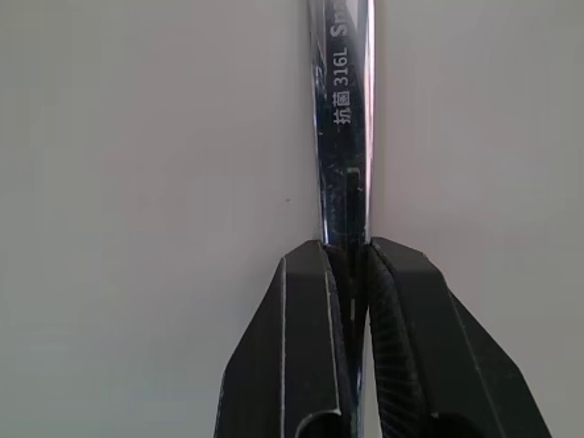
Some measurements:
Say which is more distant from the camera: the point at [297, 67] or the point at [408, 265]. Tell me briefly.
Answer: The point at [297, 67], by depth.
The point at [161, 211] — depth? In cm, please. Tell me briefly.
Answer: About 10.8 centimetres.
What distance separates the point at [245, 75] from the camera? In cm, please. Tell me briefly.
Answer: 10.7 centimetres from the camera.
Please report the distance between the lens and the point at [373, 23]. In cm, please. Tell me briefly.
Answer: I'd say 10.1 centimetres.
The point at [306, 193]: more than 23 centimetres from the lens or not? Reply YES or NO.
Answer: NO
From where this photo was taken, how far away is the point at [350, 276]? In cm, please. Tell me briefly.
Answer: Roughly 9.9 centimetres from the viewpoint.
